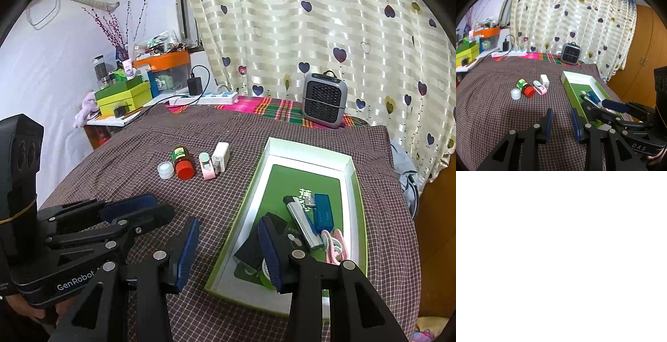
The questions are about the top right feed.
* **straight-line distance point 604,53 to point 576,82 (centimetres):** 82.1
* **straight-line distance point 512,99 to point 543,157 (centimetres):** 15.8
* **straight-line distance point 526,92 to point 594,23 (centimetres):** 87.1
